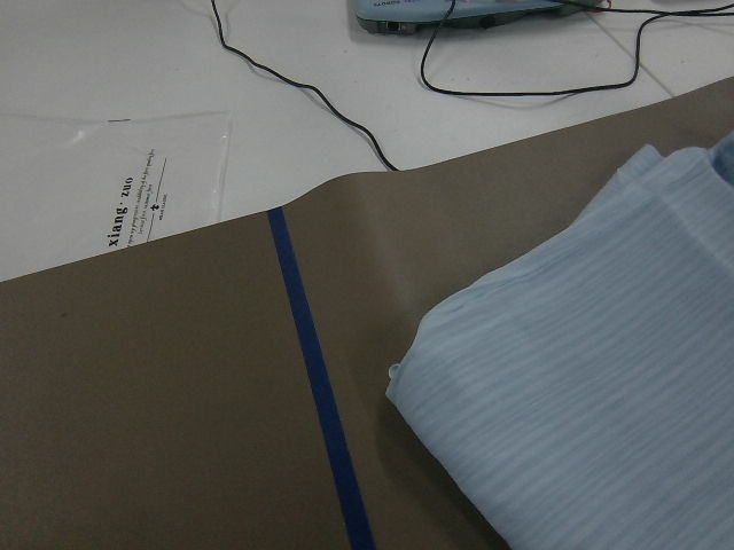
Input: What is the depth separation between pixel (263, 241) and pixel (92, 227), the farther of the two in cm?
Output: 15.5
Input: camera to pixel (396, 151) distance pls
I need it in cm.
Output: 52.0
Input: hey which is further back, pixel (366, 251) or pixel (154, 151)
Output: pixel (154, 151)
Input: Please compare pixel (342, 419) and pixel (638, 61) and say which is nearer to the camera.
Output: pixel (342, 419)
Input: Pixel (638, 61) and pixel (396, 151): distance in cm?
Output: 28.8
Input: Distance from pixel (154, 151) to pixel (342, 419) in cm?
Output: 40.0
